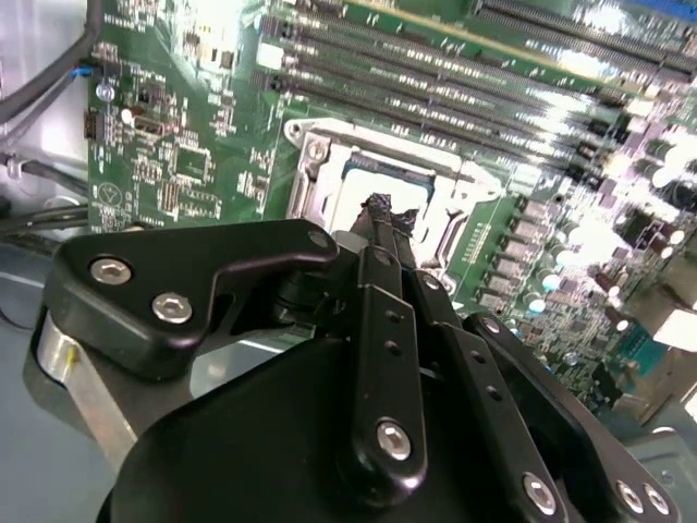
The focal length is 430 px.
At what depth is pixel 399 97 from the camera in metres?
0.183

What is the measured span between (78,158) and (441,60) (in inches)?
7.47

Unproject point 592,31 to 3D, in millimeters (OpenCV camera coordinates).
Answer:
(92, -85, 159)

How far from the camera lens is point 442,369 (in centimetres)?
9.3

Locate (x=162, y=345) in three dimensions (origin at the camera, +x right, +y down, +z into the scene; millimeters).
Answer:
(-29, 13, 67)

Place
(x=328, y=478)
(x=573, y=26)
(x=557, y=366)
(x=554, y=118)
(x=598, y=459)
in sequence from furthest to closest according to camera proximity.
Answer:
(x=557, y=366) > (x=554, y=118) > (x=573, y=26) > (x=598, y=459) > (x=328, y=478)

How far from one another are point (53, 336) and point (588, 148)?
19.6 centimetres

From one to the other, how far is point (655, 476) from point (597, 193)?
0.124 metres

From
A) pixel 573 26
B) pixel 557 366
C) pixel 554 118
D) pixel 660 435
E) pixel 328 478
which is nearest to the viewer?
pixel 328 478

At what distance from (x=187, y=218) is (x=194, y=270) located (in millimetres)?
150

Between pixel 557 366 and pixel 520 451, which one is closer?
pixel 520 451

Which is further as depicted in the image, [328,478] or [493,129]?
[493,129]

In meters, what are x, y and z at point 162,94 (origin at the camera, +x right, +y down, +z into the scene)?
(-0.083, -0.074, 0.193)

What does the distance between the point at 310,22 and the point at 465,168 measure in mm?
90

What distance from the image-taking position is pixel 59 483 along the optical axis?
160 mm

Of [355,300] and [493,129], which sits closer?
[355,300]

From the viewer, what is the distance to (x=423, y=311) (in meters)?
0.110

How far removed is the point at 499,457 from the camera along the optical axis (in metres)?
0.068

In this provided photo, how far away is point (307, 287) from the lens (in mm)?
107

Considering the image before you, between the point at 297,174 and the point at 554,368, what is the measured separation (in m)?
0.178

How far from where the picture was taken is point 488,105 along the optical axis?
0.596ft

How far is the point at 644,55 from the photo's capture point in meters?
0.162

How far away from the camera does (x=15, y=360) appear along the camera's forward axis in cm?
19.5
